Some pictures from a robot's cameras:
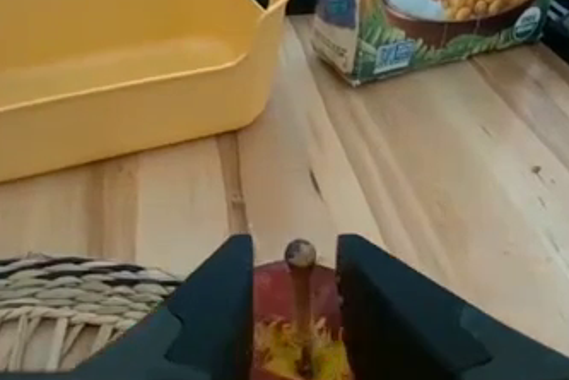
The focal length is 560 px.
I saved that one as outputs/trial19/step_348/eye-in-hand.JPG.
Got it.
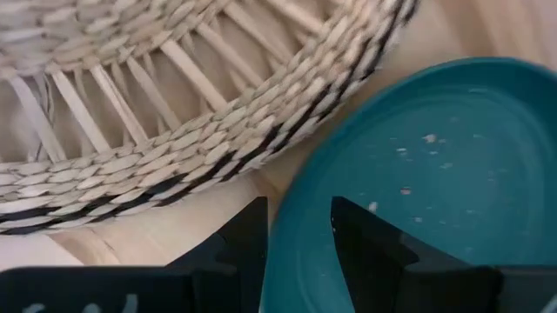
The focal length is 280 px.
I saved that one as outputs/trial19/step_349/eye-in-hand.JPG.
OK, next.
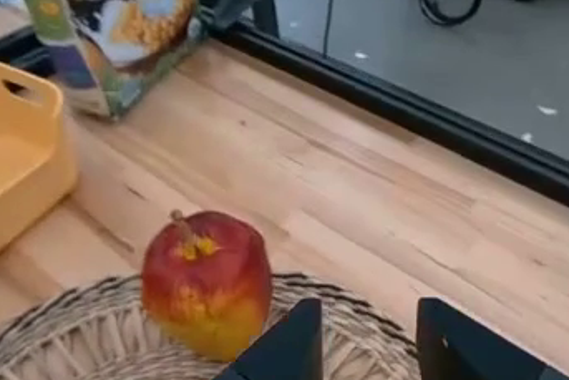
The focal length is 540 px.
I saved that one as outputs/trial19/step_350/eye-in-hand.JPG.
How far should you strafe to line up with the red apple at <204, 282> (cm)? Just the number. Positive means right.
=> -7.3
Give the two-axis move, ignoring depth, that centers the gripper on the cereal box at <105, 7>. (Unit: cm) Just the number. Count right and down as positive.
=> [-19.3, -6.8]
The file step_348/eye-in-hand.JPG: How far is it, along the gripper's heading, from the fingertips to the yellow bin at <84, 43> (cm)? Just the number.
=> 27.9
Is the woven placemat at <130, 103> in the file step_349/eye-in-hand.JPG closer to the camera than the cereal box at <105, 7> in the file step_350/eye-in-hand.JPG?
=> yes
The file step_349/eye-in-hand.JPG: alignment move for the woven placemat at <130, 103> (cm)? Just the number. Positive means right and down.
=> [-6.9, -3.6]
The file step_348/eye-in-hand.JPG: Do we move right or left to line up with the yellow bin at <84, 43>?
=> left
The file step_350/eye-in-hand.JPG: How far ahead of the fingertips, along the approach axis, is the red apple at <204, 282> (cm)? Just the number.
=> 15.5
